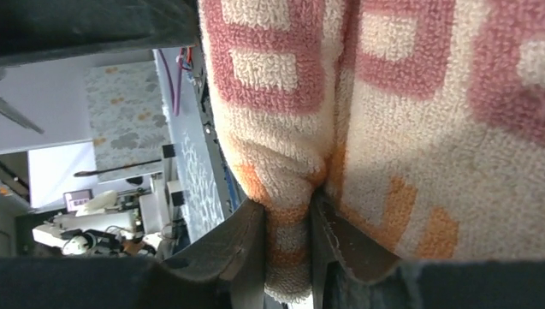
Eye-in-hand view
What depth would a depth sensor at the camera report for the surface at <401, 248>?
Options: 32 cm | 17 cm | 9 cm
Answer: 9 cm
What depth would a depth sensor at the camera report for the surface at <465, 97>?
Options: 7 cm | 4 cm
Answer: 7 cm
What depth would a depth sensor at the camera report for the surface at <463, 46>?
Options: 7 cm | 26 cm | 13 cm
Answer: 7 cm
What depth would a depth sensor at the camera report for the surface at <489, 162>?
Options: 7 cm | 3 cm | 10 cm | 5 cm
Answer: 7 cm
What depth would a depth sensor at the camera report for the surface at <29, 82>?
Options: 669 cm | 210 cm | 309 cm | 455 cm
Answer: 210 cm
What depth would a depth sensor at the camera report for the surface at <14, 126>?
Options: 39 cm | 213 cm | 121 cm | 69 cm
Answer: 213 cm
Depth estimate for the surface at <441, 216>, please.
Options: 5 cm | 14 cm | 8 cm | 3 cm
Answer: 8 cm
